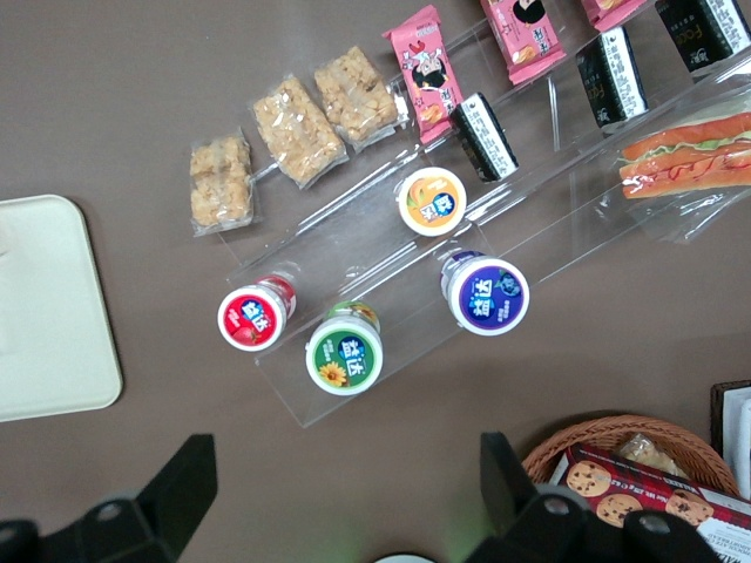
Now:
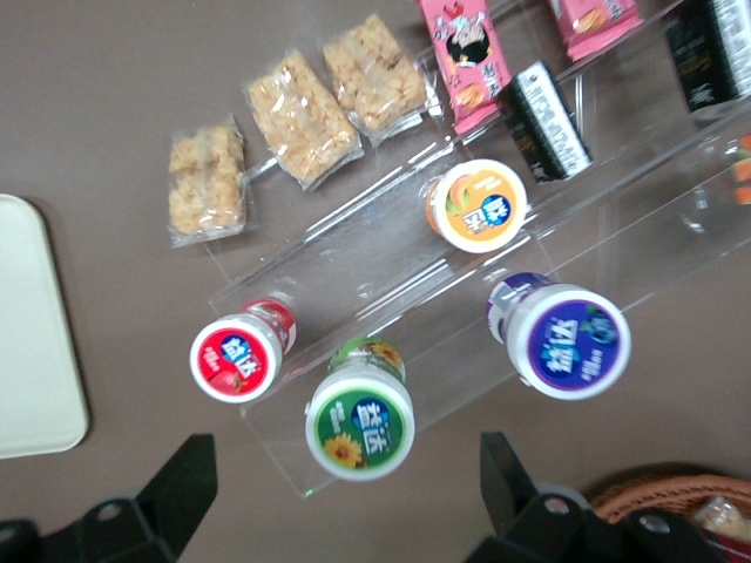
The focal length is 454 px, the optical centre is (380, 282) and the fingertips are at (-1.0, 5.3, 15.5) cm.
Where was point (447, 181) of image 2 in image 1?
[407, 183]
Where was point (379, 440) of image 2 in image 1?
[358, 366]
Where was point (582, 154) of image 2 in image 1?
[510, 161]
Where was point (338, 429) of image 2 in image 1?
[329, 359]
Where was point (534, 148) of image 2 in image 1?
[475, 157]
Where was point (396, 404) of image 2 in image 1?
[369, 341]
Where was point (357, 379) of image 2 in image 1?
[342, 323]
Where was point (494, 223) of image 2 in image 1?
[442, 214]
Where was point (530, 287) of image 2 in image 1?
[467, 259]
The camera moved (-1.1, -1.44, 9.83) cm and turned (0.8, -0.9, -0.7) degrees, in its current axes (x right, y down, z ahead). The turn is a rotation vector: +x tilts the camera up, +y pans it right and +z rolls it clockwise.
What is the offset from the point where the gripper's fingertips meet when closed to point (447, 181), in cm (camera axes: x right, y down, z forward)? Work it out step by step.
Match in image 1: (407, 183)
Lens distortion: small
Without the rotation = (407, 183) rotated by (-0.8, 0.9, 0.7) degrees = (415, 190)
Parallax in x = 415 − 447 = -32 px
Pixels from centre = 415 − 380 = 35 px
Depth = (focal length × move right − pixels from centre × move ahead) / parallax = (454 × (-1.1) − 35 × 9.83) / (-32) = (-499.4 − 344.05) / (-32) = -843.45 / (-32) = 26.4 cm
Right of the camera = (x − centre x) × depth / focal length = (447 − 380) × 26.4 / 454 = 3.9 cm
Down from the camera = (y − centre y) × depth / focal length = (181 − 282) × 26.4 / 454 = -5.9 cm
From the fingertips = (right, down, depth) − fingertips = (3.9, -5.9, 26.4) − (-1.0, 5.3, 15.5) = (4.9, -11.2, 10.9) cm
Would closing now pinch that exact spot? no
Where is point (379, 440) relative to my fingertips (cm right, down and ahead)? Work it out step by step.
Match in image 1: (358, 366)
Lens distortion: small
Without the rotation = (358, 366) rotated by (-0.8, 0.9, 0.7) degrees = (364, 372)
Parallax in y = 372 − 440 = -68 px
Pixels from centre = 372 − 282 = 90 px
Depth = (focal length × move down − pixels from centre × move ahead) / parallax = (454 × (-1.44) − 90 × 9.83) / (-68) = (-653.76 − 884.7) / (-68) = -1538.46 / (-68) = 22.6 cm
Right of the camera = (x − centre x) × depth / focal length = (379 − 380) × 22.6 / 454 = 0.0 cm
Down from the camera = (y − centre y) × depth / focal length = (440 − 282) × 22.6 / 454 = 7.9 cm
From the fingertips = (right, down, depth) − fingertips = (0.0, 7.9, 22.6) − (-1.0, 5.3, 15.5) = (1.0, 2.6, 7.1) cm
Would closing now pinch that exact spot? no
